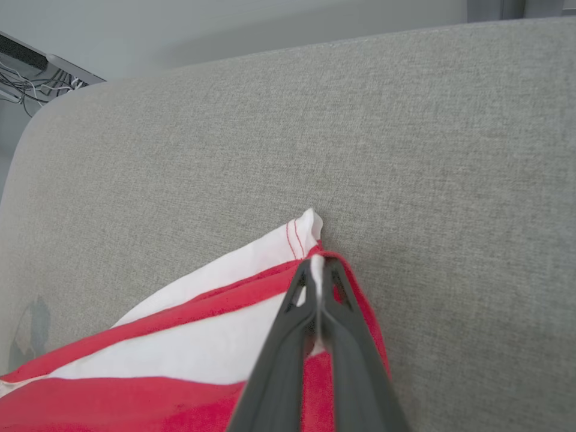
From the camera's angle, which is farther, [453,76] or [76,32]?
[76,32]

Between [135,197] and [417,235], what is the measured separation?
22.2 cm

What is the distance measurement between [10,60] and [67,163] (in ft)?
4.095

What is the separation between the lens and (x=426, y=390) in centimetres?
11.1

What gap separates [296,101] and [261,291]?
4.65 inches

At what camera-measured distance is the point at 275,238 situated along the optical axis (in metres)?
0.159

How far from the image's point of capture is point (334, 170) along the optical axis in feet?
0.526

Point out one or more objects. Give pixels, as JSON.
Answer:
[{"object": "garment", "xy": [201, 360]}]

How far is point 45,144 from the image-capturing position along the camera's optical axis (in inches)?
16.25

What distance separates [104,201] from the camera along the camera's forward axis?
0.926 ft

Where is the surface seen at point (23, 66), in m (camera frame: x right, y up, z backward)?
(-1.002, 0.567, -1.209)

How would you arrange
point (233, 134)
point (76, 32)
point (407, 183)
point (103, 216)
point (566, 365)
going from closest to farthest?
1. point (566, 365)
2. point (407, 183)
3. point (233, 134)
4. point (103, 216)
5. point (76, 32)

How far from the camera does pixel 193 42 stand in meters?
0.598

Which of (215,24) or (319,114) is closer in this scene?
(319,114)

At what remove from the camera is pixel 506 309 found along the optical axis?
10.4cm

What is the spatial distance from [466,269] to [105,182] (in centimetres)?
30.1

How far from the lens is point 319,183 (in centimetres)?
16.3

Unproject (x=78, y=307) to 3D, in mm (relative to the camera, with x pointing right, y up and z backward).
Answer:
(-183, -81, -268)
